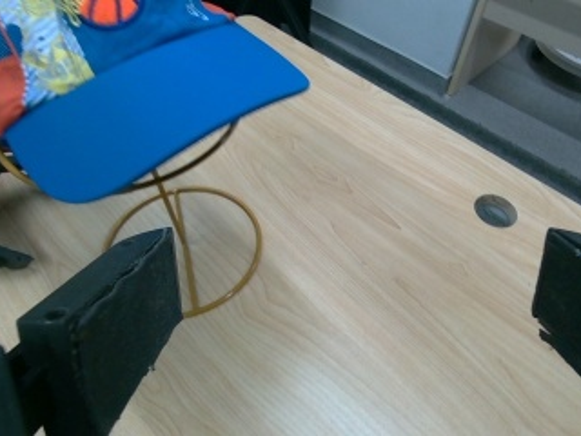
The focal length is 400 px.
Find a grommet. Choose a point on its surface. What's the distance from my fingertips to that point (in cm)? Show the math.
Where the fingertips would meet: at (353, 240), depth ≈ 11.2 cm
Grommet: at (494, 208), depth ≈ 46.0 cm
Ahead = object depth − fingertip depth = 46.0 − 11.2 = 34.8 cm
Right of the fingertips ≈ 19.2 cm
Down from the fingertips ≈ -1.8 cm
Total distance = √(ahead² + right² + down²) = √(34.8² + 19.2² + (-1.8)²) = 39.8 cm
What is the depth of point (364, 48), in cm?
170.9
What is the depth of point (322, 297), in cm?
37.9
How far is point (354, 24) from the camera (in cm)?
168.7
